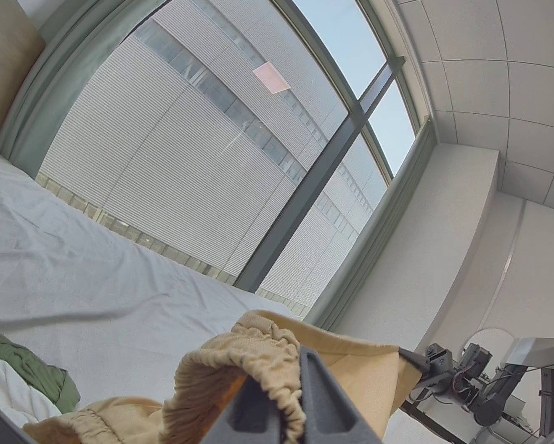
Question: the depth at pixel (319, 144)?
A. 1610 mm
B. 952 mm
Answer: A. 1610 mm

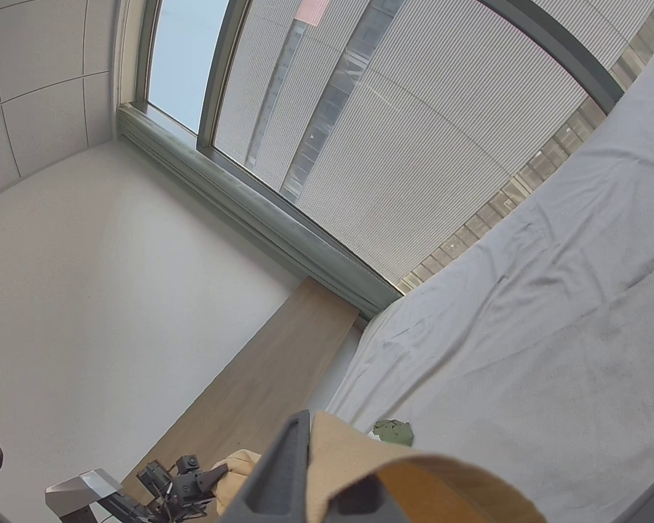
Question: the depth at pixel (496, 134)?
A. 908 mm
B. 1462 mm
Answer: A. 908 mm

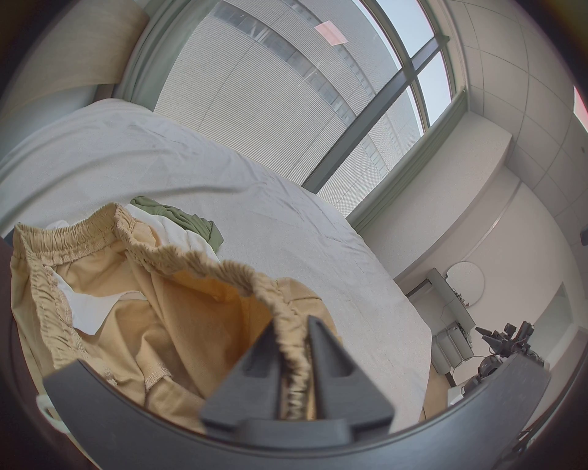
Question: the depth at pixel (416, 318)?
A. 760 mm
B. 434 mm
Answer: A. 760 mm

